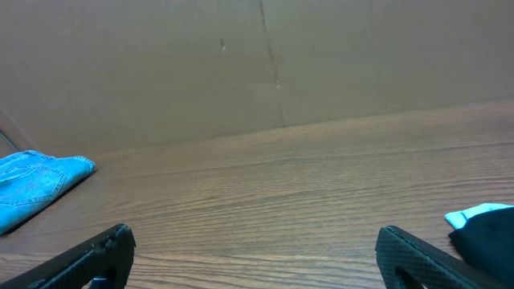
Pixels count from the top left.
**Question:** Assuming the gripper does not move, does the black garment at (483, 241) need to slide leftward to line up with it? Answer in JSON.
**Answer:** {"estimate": true}

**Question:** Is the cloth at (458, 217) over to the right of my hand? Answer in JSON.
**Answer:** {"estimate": true}

